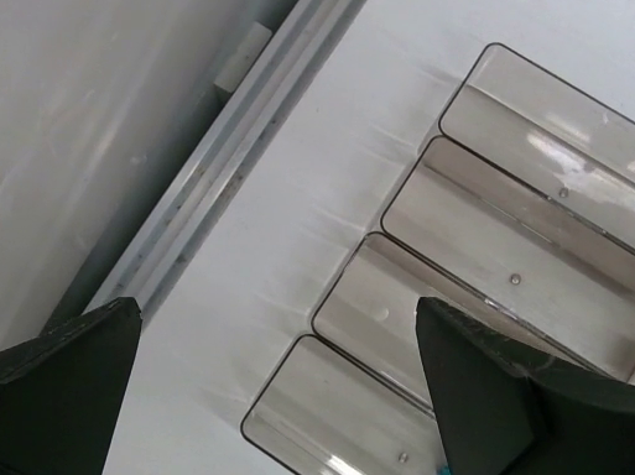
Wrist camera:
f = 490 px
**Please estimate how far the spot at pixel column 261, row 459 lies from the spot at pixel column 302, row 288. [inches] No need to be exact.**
~5in.

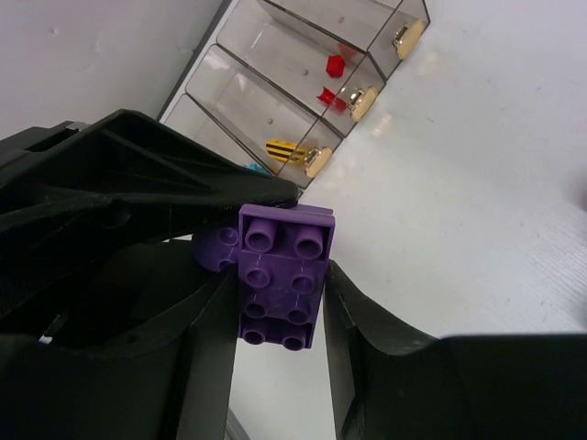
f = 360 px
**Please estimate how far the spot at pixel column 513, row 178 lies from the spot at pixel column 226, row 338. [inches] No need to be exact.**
~13in.

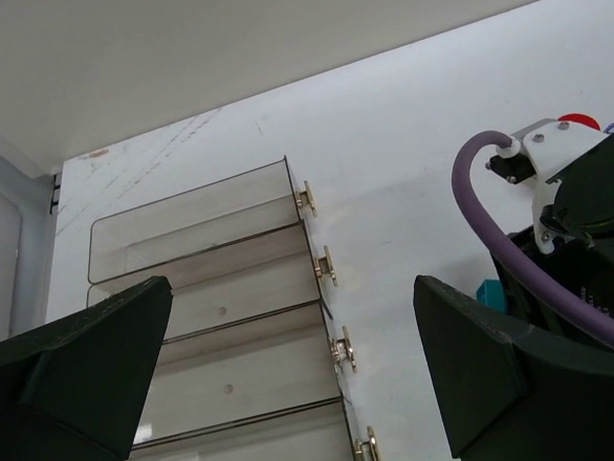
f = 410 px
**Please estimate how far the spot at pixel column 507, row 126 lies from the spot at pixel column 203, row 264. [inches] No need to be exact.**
~15in.

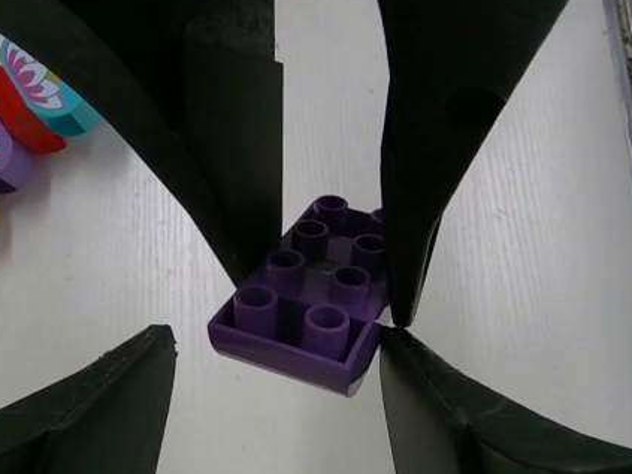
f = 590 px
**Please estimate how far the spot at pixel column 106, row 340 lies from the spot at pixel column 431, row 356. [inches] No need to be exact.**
~12in.

